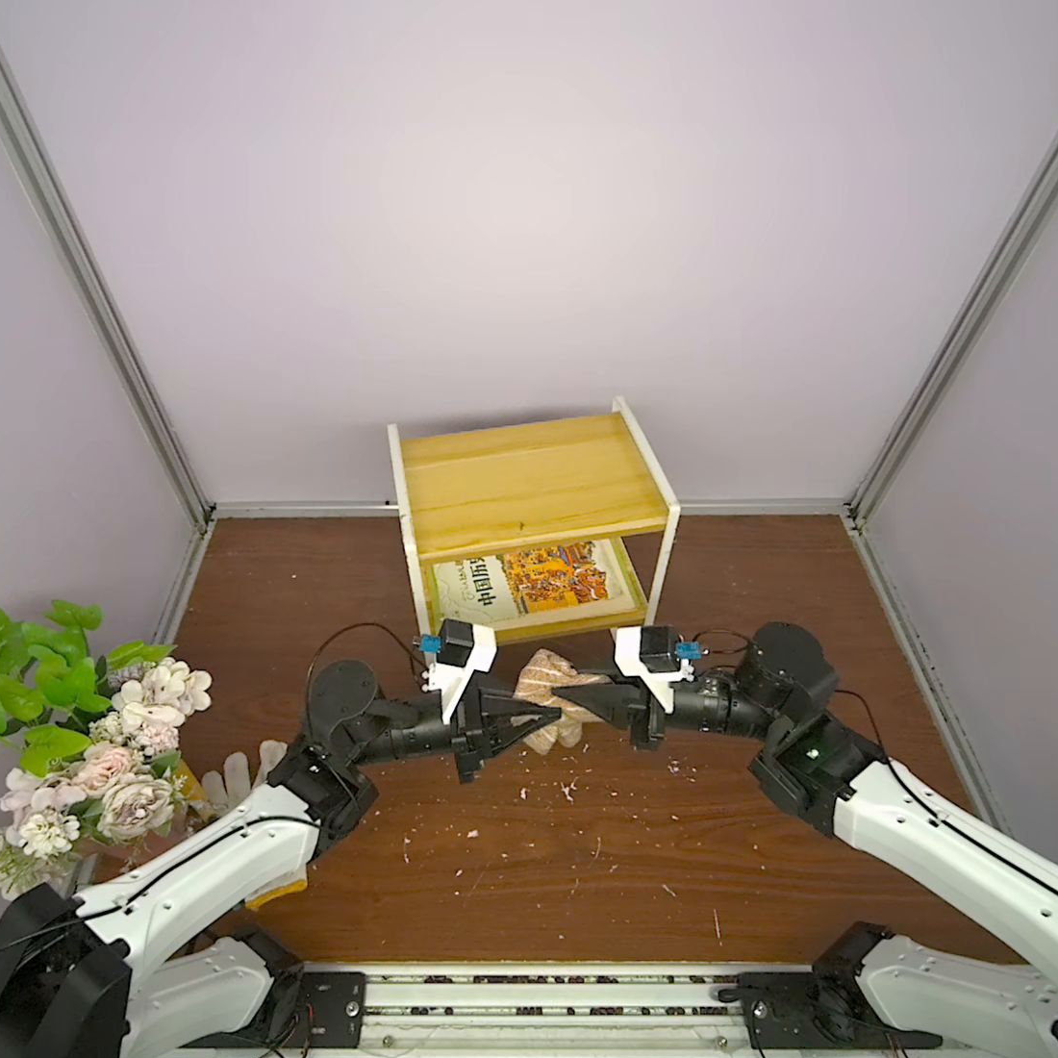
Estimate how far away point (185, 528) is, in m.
1.267
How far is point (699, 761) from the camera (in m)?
0.938
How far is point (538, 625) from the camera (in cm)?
87.2
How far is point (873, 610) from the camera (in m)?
1.149
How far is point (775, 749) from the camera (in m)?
0.582
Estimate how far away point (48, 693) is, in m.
0.608
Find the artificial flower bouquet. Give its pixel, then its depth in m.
(98, 717), 0.661 m
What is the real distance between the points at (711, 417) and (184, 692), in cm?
86.1
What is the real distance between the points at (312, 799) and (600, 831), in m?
0.428
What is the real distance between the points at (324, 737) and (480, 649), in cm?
14.5
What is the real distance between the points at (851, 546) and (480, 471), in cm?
72.7
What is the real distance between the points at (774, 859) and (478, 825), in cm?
36.7
